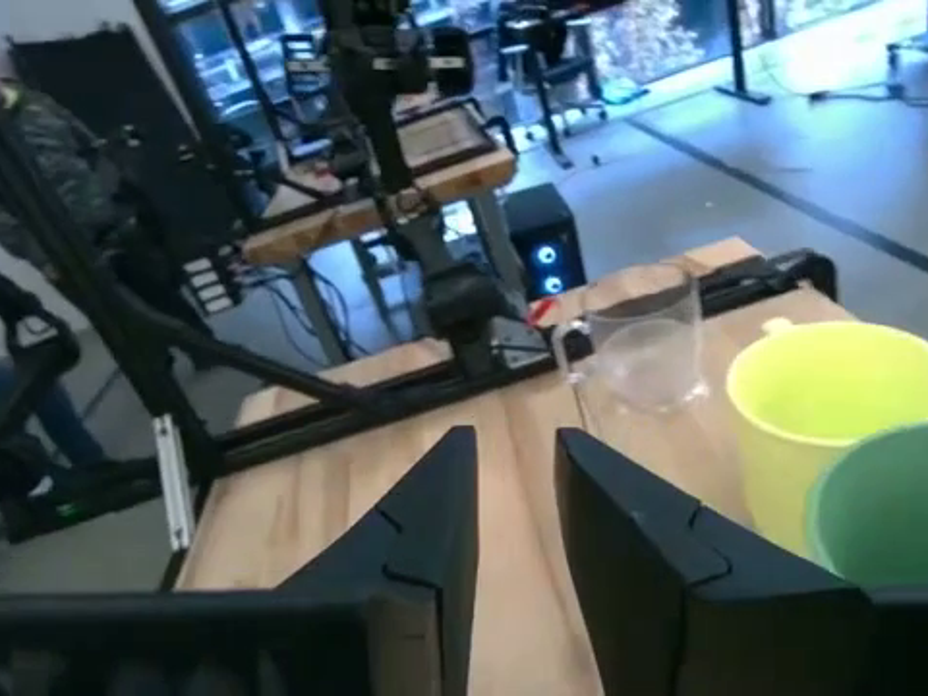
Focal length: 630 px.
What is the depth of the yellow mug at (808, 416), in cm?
27.7
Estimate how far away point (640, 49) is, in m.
4.506
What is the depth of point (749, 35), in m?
4.553
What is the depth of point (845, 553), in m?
0.193
